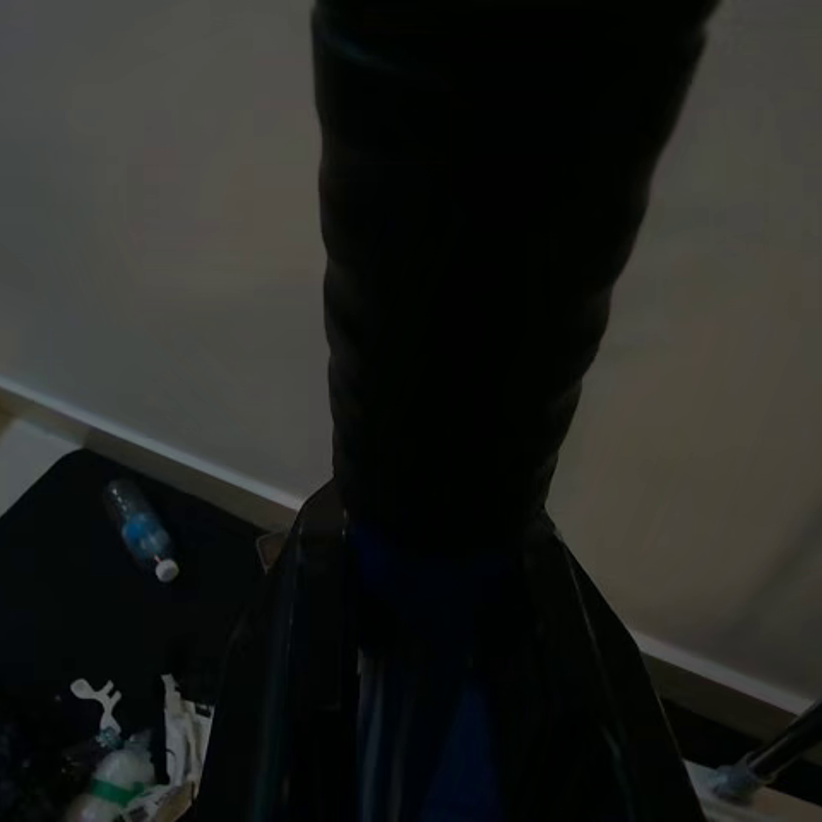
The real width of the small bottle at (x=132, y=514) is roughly 55 mm.
